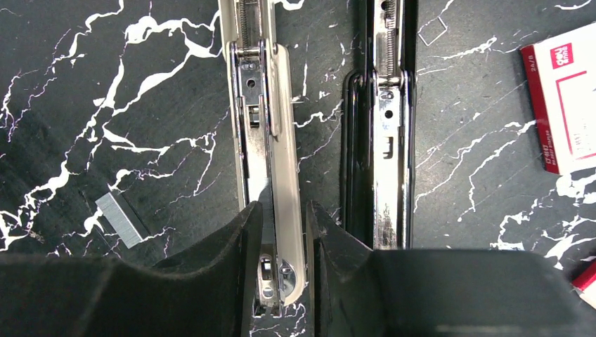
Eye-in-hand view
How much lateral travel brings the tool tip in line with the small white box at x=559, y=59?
right 0.134 m

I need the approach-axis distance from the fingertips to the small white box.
0.050 m

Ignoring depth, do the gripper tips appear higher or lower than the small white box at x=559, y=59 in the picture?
lower

